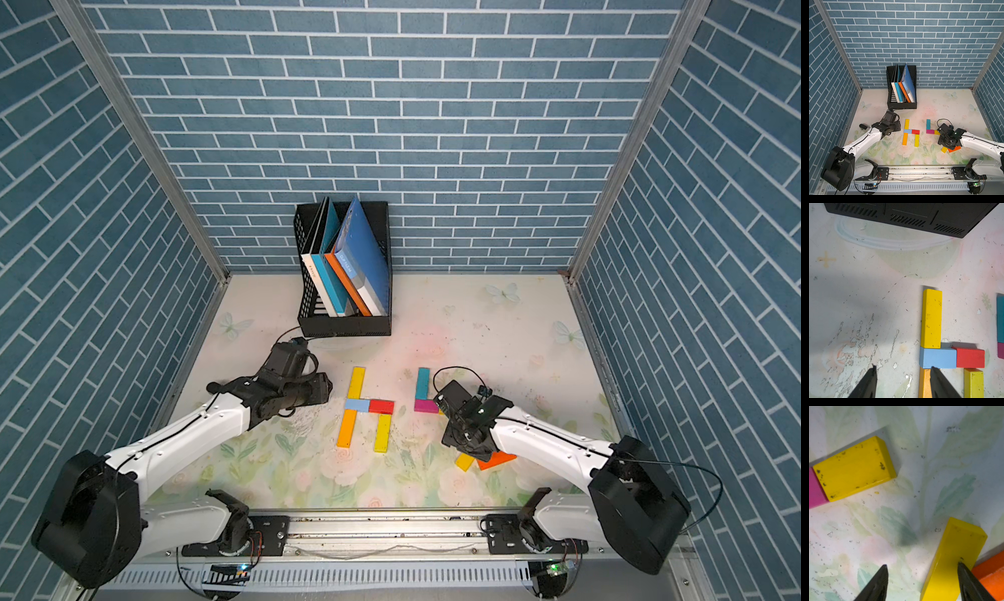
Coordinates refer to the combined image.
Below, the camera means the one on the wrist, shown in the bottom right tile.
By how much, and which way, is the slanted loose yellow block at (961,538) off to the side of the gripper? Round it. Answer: 0.03 m right
